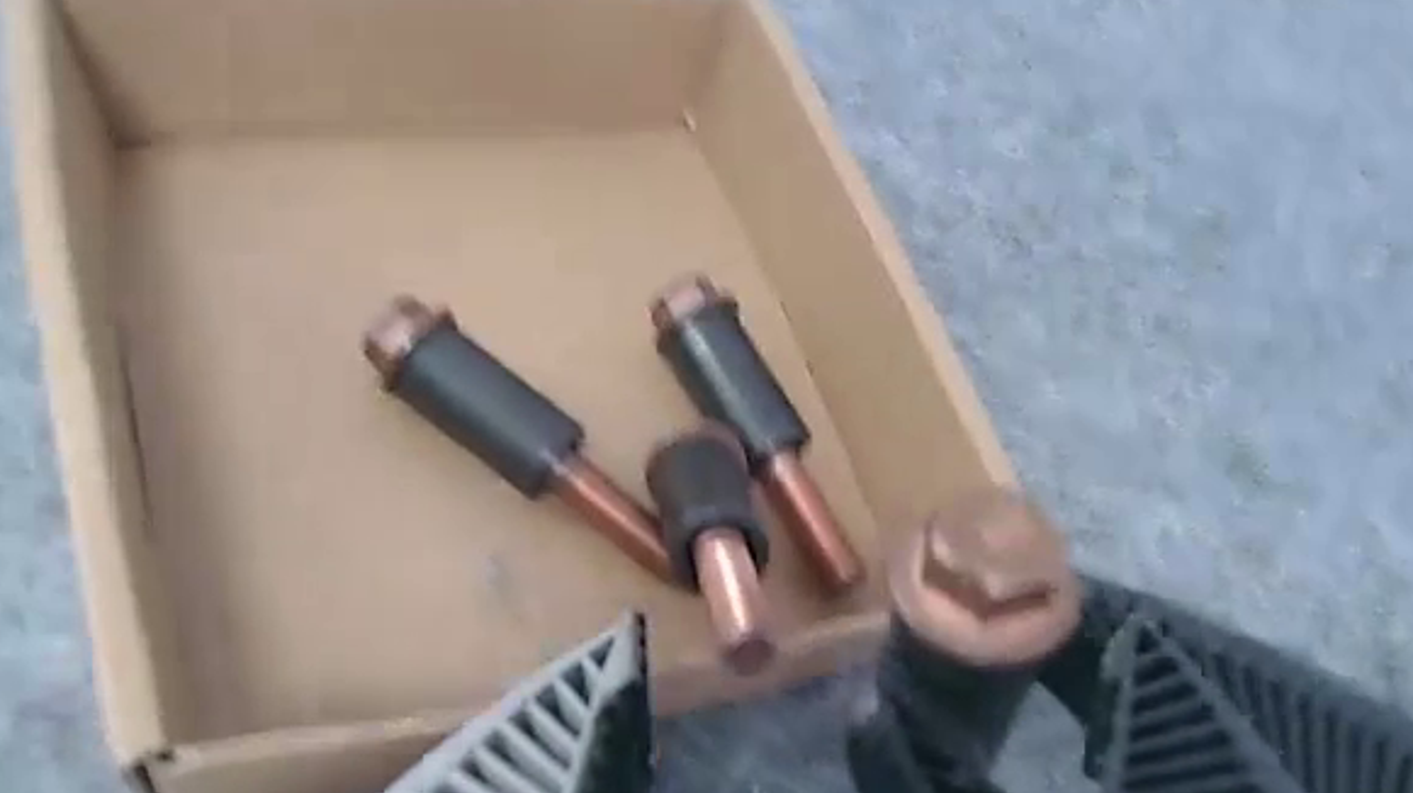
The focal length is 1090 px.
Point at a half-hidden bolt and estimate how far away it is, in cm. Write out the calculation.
Position in the image: (701, 336)
Opposite edges: (671, 287), (863, 574)
Span in pixels = sqrt((863 - 671)^2 + (574 - 287)^2) = 345 px
Physical span ≈ 7.1 cm
Depth = focal length * physical span / span in pixels = 1090 * 7.1 / 345 = 22.4 cm
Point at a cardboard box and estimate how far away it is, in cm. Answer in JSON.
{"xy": [256, 154], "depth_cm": 23.1}
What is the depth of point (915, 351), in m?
0.218
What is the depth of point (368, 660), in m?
0.189
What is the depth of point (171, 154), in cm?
22.4
